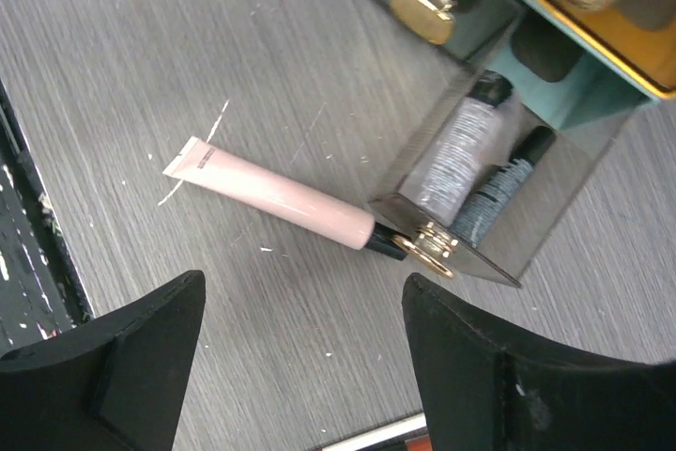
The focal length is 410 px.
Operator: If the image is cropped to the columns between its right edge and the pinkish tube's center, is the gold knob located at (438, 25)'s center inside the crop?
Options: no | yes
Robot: yes
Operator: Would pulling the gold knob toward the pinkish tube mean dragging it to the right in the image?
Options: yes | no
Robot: no
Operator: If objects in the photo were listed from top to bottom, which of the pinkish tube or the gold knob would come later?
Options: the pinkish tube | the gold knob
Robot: the pinkish tube
